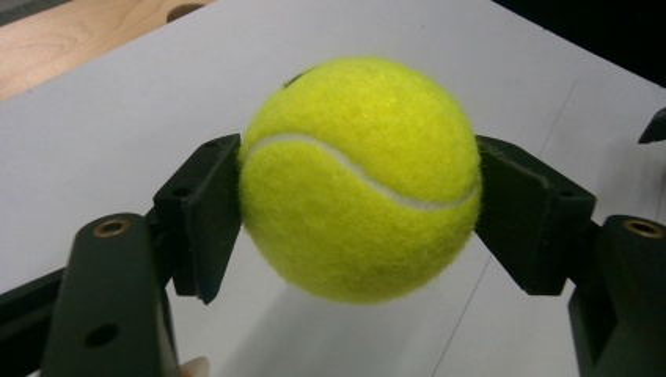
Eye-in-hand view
The surface at (439, 329) and the surface at (285, 208) differ in depth, and the closer of them is the surface at (285, 208).
The camera sees the surface at (594, 244) at a depth of seven centimetres.
The surface at (439, 329) lies at a distance from the surface at (285, 208) of about fourteen centimetres.
The surface at (165, 36) appears at a camera distance of twenty-six centimetres.
Taking depth into account, the surface at (594, 244) and the surface at (154, 357) are nine centimetres apart.
Between the surface at (445, 62) and the surface at (154, 357), the one that comes first in depth is the surface at (154, 357).
